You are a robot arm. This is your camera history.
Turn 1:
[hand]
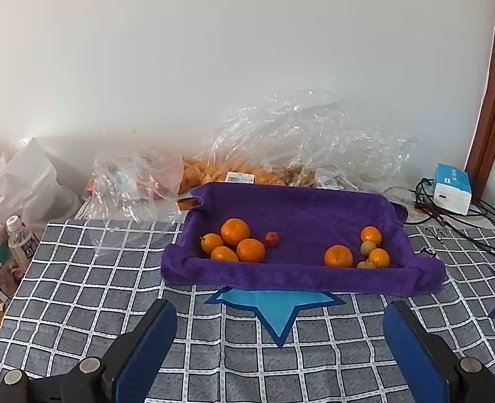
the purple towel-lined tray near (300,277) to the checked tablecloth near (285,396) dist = 156 mm.
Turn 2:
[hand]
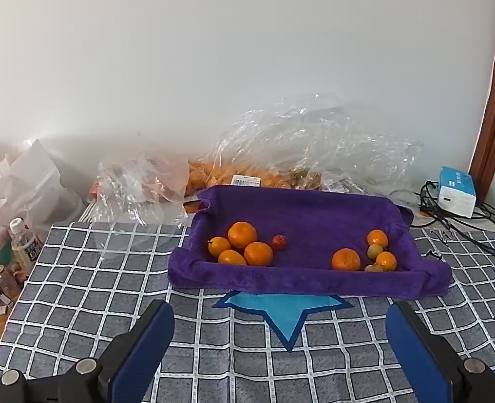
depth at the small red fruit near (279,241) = 439 mm.
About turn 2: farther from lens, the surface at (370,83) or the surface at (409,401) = The surface at (370,83).
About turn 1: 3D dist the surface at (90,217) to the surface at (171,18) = 412 mm.
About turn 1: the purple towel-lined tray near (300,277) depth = 370 mm.
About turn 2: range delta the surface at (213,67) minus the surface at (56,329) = 269 mm.
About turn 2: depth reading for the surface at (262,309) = 356 mm.
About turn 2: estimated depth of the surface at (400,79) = 570 mm.
